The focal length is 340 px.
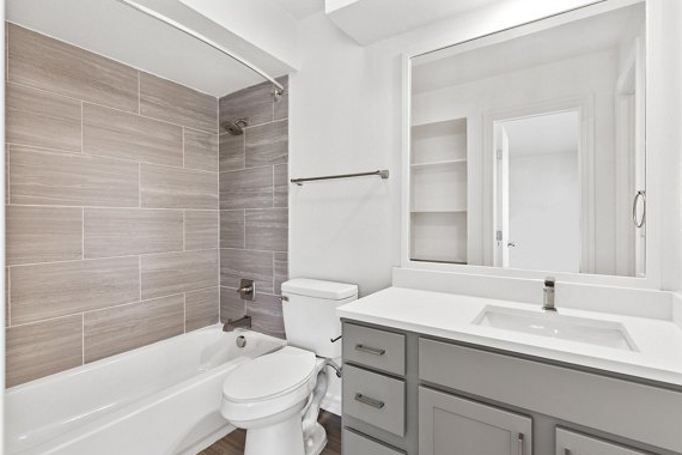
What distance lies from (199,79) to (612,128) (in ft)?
7.69

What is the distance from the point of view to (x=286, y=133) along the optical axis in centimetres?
228

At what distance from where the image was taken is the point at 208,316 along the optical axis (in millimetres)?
2594

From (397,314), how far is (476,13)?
144 centimetres

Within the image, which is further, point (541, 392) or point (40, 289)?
point (40, 289)

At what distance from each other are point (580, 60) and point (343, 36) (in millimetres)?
1221

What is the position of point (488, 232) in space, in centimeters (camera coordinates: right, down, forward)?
(68, 3, 160)

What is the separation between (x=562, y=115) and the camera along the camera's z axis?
56.6 inches

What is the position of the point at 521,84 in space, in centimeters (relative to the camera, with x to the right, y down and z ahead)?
(79, -63, 154)

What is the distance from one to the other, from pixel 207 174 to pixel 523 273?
2.20 m

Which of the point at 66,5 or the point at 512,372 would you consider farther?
the point at 66,5

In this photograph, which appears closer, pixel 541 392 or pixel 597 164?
pixel 541 392

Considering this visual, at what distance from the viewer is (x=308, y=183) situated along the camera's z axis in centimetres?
218

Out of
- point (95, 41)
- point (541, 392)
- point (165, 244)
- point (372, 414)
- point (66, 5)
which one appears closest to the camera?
point (541, 392)

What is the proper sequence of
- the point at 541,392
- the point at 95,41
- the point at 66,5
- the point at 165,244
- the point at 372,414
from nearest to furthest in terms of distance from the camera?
the point at 541,392
the point at 372,414
the point at 66,5
the point at 95,41
the point at 165,244

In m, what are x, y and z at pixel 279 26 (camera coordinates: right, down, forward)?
(-0.37, -1.21, 2.09)

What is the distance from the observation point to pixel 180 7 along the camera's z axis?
62.2 inches

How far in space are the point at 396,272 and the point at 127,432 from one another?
1.40m

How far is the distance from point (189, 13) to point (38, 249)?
1.41 m

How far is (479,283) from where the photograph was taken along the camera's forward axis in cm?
158

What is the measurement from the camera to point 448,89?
5.64ft

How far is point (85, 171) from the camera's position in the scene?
6.34 ft

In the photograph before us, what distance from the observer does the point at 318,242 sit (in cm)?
214
